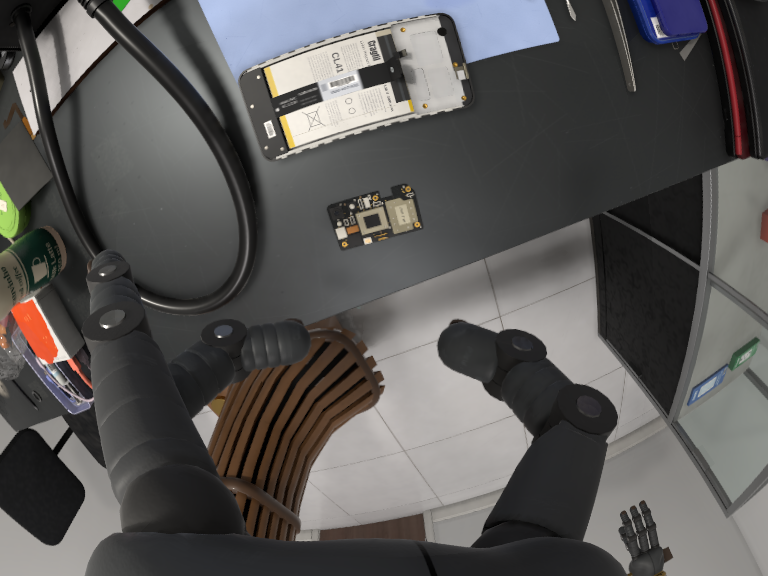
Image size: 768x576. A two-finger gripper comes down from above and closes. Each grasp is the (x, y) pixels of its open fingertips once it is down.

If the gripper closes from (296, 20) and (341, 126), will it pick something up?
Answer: No

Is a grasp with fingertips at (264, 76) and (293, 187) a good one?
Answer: No

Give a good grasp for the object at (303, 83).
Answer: [[312, 35], [346, 147]]

